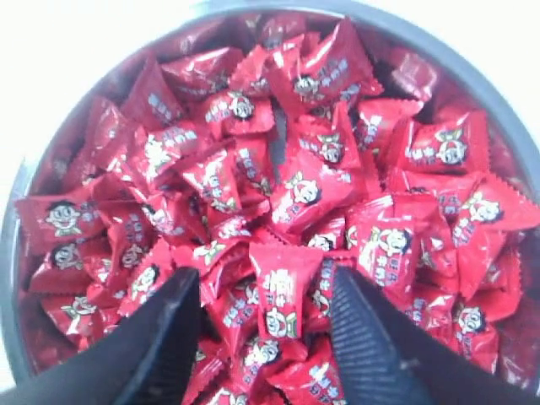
Suppose the image is mirrored across its horizontal midline. Is the bowl located at (432, 67) then left or right of centre?
right
Would the bowl located at (432, 67) be on the right or left hand side of a person looking over the camera's shoulder?
right
